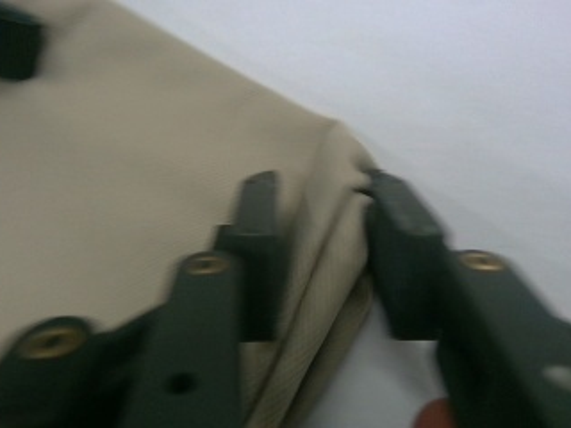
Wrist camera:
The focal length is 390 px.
### Need depth of the spot at pixel (397, 38) from the camera.
0.161 m

### the spot at pixel (124, 147) or the spot at pixel (491, 298) nearer to camera
the spot at pixel (491, 298)

### How much is the distance from the spot at pixel (124, 147) to the spot at pixel (38, 43)?
0.065 m

### Estimate the camera's range to the spot at pixel (336, 143).
0.125 m

### How far is the spot at pixel (59, 120) from where the picture was taken?
0.165 m

### I want to know how far the spot at pixel (38, 43) is from the camera.
0.167 m

### how far apart the spot at pixel (397, 38) and the spot at pixel (336, 143)
0.069 m

